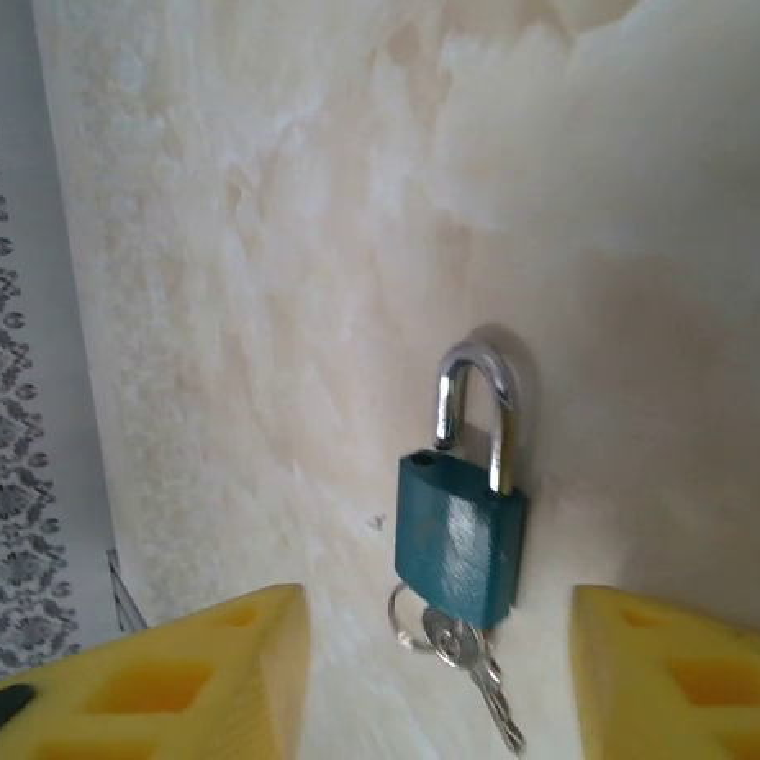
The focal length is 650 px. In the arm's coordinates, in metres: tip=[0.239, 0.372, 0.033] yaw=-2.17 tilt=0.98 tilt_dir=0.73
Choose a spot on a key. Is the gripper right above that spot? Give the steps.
Key: at (459, 644)
Going straight down, the gripper lands at: (551, 569)
Gap right in the image ≈ -0.023 m
Gap up in the image ≈ -0.028 m
Image right, in the arm's axes = (cos(yaw), sin(yaw)) = (cos(-2.17), sin(-2.17)) = (-0.564, -0.826)
Image up, in the arm's axes = (-sin(yaw), cos(yaw)) = (0.826, -0.564)
Move = gap right × image right + gap up × image up = -0.023 × (-0.564, -0.826) + (-0.028) × (0.826, -0.564) = (-0.010, 0.035) m
New position = tip + move = (0.239, 0.372) + (-0.010, 0.035) = (0.229, 0.407) m
Length of the move = √((-0.010)² + 0.035²) = 0.036 m
Lined up (within 0.02 m)? 0.036 ≥ 0.02, so no
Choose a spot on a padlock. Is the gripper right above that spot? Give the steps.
Padlock: at (459, 510)
Going straight down, the gripper lands at: (551, 569)
Gap right in the image ≈ -0.012 m
Gap up in the image ≈ 0.009 m
Image right, in the arm's axes = (cos(yaw), sin(yaw)) = (cos(-2.17), sin(-2.17)) = (-0.564, -0.826)
Image up, in the arm's axes = (-sin(yaw), cos(yaw)) = (0.826, -0.564)
Move = gap right × image right + gap up × image up = -0.012 × (-0.564, -0.826) + 0.009 × (0.826, -0.564) = (0.014, 0.005) m
New position = tip + move = (0.239, 0.372) + (0.014, 0.005) = (0.253, 0.377) m
Length of the move = √(0.014² + 0.005²) = 0.015 m
Lined up (within 0.02 m)? 0.015 < 0.02, so yes
